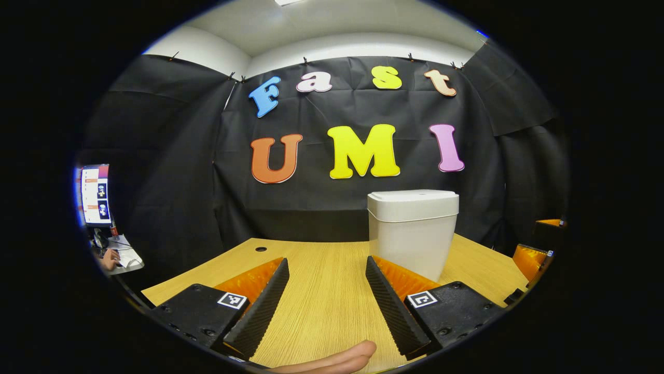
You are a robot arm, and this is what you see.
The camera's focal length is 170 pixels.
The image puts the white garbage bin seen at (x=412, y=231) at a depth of 262mm.
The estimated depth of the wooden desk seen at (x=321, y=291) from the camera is 346mm.
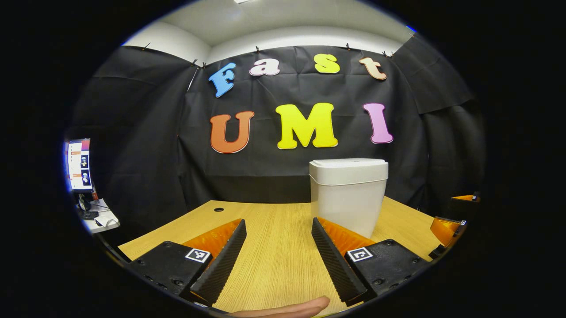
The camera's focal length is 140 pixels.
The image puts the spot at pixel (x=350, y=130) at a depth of 709mm.
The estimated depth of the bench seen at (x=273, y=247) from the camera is 337mm.
